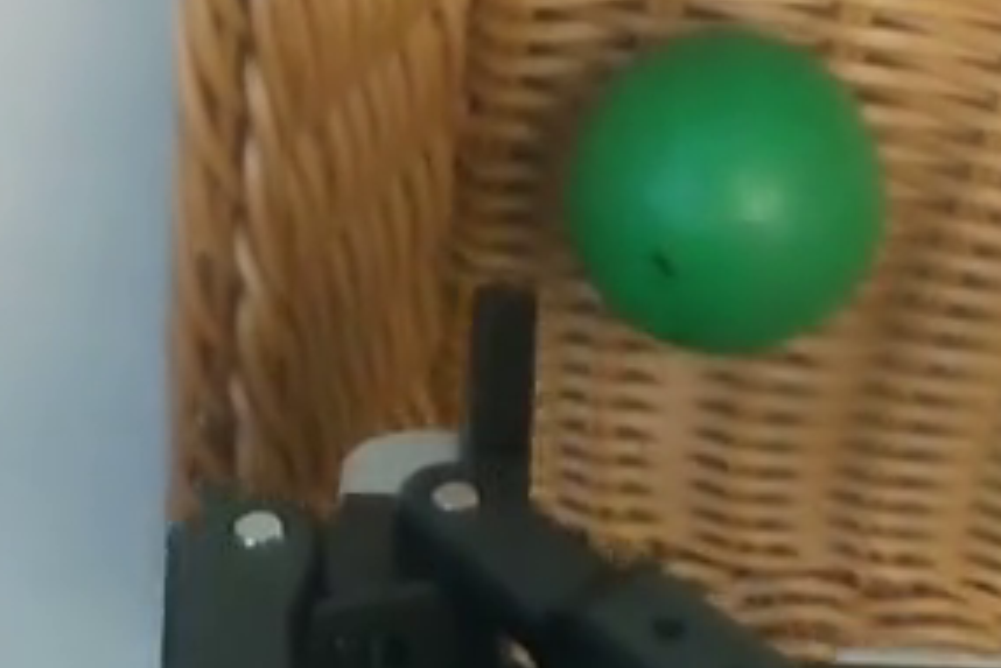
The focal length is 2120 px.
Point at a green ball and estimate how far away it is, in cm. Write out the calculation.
Pixel: (722, 187)
Opposite edges: (665, 47), (782, 340)
Size in pixels = √((782 - 665)² + (340 - 47)²) = 315 px
Real size ≈ 4.2 cm
Depth = focal length · real size / size in pixels = 2120 · 4.2 / 315 = 28.3 cm
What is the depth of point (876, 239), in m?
0.29
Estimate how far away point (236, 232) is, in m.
0.27
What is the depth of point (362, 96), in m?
0.29
